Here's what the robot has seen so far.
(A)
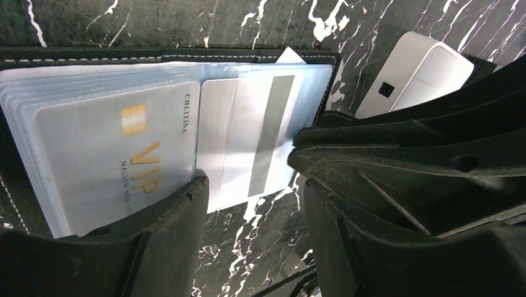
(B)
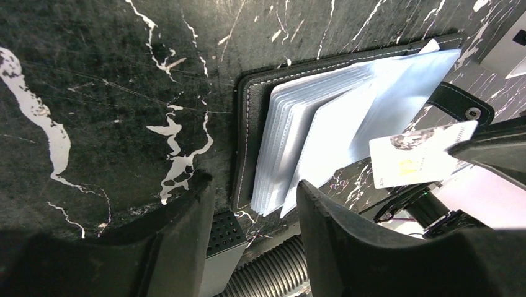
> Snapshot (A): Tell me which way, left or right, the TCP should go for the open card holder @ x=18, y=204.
Left
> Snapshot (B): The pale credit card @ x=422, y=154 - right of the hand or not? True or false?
True
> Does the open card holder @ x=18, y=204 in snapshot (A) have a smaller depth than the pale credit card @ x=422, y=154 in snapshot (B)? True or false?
True
